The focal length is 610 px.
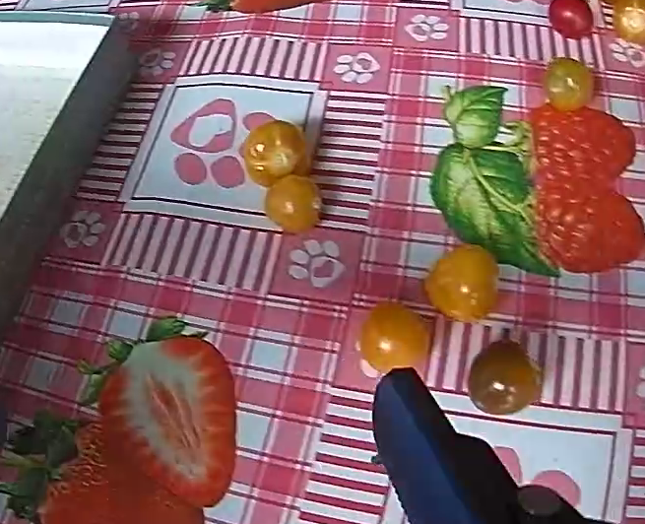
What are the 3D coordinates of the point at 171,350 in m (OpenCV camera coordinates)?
(-0.051, 0.031, 0.203)

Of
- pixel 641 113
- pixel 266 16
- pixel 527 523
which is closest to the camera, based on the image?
pixel 527 523

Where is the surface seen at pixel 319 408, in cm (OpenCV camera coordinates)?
(0.0, 4.6, 19.0)

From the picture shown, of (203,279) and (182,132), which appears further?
(182,132)

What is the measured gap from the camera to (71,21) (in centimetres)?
24.7

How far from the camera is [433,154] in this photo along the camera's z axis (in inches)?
9.00

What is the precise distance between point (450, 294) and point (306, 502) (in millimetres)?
77

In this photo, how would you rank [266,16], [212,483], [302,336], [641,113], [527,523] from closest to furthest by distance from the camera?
1. [527,523]
2. [212,483]
3. [302,336]
4. [641,113]
5. [266,16]

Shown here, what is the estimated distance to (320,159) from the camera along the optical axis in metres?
0.234

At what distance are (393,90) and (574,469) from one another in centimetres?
16.2

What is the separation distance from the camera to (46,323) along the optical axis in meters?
0.213

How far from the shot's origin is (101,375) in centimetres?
20.0

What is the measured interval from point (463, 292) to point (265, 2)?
7.02 inches

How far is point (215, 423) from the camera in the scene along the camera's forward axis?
19.1 cm

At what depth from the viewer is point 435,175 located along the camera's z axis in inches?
8.82

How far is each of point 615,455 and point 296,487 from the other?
0.103 meters

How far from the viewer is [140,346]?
205mm

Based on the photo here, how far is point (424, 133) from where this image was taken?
233 mm

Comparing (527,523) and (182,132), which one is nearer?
(527,523)

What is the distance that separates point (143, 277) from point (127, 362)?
0.033m

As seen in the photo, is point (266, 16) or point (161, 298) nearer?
point (161, 298)

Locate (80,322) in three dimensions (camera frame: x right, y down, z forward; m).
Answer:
(-0.089, 0.023, 0.211)

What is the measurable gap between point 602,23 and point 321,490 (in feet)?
0.772
